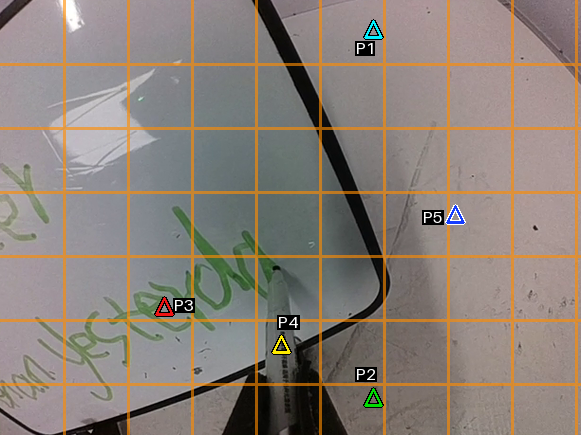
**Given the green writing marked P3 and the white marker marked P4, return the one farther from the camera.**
the green writing

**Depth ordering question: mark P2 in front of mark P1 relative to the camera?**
yes

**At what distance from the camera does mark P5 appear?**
around 20.1 centimetres

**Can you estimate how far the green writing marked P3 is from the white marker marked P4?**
around 7.7 centimetres

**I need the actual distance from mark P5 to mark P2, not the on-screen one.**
around 12.9 centimetres

